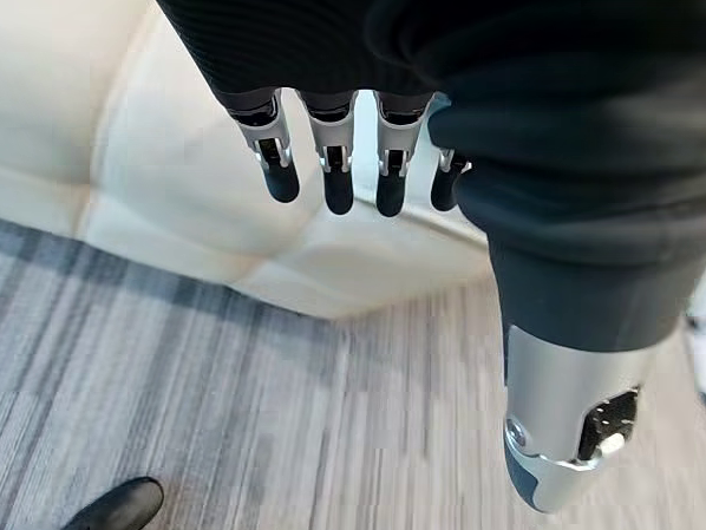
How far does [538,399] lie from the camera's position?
0.069 metres

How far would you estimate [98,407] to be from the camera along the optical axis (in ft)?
1.730

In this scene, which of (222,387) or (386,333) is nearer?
(222,387)

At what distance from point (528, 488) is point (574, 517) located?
1.462m

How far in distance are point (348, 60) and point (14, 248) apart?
65.7 centimetres

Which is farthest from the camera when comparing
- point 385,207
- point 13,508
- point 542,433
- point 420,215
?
point 13,508

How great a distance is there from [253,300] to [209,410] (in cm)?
20.1

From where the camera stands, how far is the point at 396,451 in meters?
0.787

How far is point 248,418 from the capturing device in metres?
0.634

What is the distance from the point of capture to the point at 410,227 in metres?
0.318

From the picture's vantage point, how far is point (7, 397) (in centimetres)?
47.7

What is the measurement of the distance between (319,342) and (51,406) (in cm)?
42.2

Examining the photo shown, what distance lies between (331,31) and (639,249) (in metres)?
0.063

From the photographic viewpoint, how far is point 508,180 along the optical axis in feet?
0.187

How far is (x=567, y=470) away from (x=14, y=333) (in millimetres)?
660

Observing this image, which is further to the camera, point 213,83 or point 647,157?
point 213,83

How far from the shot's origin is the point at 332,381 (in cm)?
74.3

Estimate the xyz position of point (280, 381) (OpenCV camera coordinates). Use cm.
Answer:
(-13.6, 21.9, 68.4)

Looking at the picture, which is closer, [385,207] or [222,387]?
[385,207]

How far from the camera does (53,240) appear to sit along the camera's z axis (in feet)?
1.839

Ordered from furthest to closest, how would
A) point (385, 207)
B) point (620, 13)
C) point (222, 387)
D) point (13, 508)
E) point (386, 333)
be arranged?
1. point (386, 333)
2. point (222, 387)
3. point (13, 508)
4. point (385, 207)
5. point (620, 13)

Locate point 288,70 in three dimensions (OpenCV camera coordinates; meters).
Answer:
(-0.015, -0.044, 0.087)

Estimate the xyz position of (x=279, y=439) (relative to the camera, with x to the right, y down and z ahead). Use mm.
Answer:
(-132, 312, 651)
